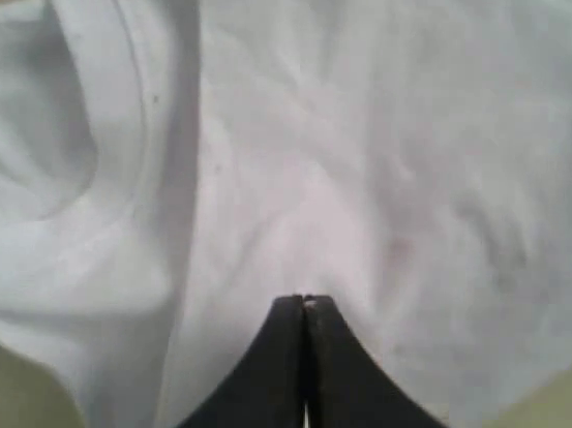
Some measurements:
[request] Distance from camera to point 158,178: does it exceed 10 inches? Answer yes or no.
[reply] No.
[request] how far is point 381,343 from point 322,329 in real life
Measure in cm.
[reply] 7.7
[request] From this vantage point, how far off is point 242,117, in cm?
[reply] 18.3
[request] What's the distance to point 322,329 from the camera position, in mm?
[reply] 98
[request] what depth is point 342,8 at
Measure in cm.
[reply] 17.4
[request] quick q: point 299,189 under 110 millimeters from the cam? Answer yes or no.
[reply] No.
